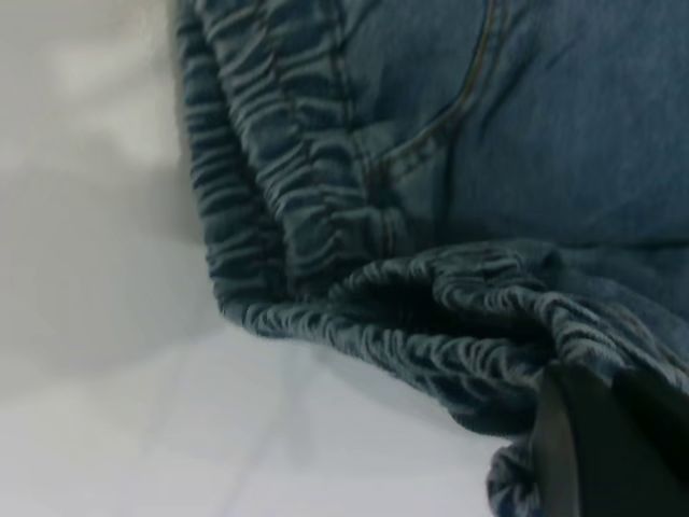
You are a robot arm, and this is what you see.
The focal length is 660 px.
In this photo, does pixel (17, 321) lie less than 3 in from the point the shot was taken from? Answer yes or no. no
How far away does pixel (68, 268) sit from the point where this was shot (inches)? around 8.0 in
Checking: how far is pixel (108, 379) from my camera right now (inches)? around 8.5 in
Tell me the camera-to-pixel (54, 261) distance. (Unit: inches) around 7.9 in
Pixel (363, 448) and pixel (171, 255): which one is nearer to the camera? pixel (171, 255)
